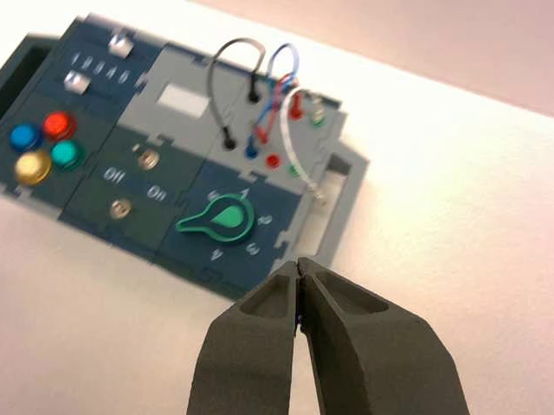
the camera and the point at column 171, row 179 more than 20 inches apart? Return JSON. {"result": false}
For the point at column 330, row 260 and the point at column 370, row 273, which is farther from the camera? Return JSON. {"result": "point at column 370, row 273"}
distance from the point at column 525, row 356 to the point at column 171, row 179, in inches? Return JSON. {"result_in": 15.8}
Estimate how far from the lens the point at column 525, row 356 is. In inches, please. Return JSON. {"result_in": 14.9}
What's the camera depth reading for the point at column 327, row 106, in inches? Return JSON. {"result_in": 14.6}
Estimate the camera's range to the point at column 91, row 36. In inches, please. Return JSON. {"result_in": 15.6}
